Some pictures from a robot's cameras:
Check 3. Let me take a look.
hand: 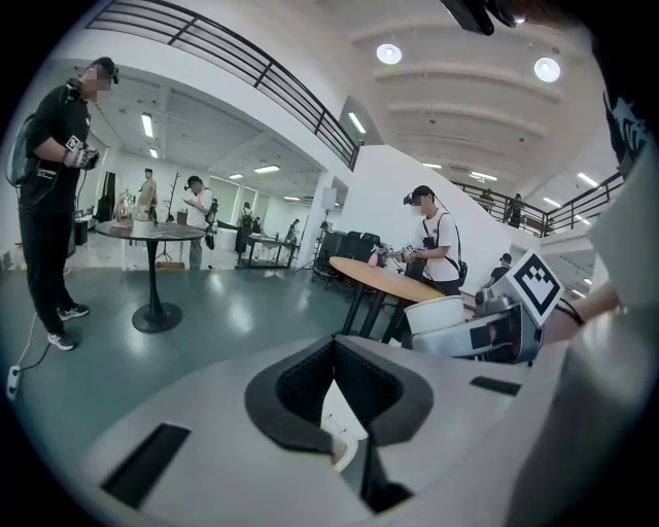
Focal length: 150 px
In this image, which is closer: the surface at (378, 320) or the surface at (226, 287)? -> the surface at (226, 287)
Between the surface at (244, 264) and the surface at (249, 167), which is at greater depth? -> the surface at (249, 167)
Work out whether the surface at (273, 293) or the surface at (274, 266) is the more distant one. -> the surface at (274, 266)
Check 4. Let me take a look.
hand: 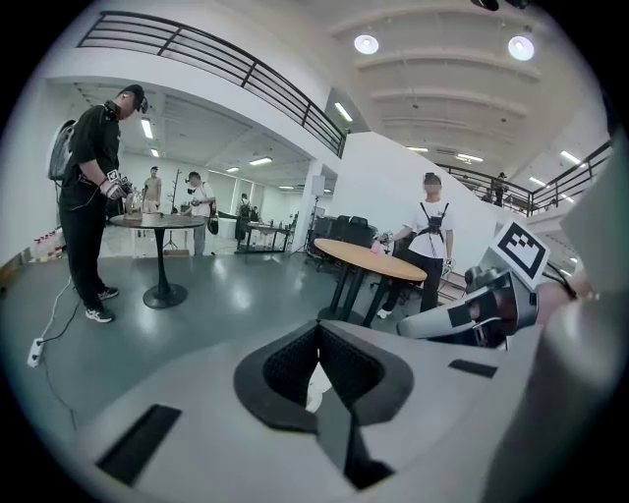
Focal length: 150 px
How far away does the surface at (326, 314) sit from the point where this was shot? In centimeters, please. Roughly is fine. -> approximately 144 centimetres
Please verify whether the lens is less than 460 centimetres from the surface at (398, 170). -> yep
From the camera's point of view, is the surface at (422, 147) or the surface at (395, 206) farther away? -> the surface at (422, 147)
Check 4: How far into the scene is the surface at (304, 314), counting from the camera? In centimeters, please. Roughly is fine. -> approximately 138 centimetres
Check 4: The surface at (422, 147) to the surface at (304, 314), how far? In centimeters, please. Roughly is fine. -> approximately 794 centimetres
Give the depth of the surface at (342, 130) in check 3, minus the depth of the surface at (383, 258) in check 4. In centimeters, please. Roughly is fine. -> 183 centimetres
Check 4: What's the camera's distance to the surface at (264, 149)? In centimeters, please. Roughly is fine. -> approximately 341 centimetres
